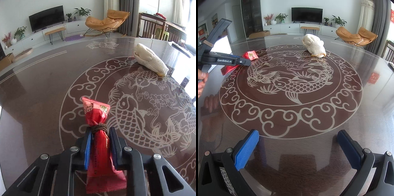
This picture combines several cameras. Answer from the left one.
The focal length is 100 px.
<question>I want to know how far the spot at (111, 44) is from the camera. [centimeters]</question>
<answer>31.0 cm</answer>
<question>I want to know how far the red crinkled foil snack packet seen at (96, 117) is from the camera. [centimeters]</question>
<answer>11.3 cm</answer>
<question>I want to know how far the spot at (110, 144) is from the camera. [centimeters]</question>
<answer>8.8 cm</answer>
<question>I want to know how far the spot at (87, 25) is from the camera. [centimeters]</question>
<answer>150.4 cm</answer>
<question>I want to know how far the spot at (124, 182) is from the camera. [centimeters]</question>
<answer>6.3 cm</answer>
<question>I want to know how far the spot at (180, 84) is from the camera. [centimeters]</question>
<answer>18.0 cm</answer>
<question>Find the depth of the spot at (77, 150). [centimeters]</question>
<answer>7.1 cm</answer>
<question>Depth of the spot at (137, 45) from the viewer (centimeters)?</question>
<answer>21.1 cm</answer>
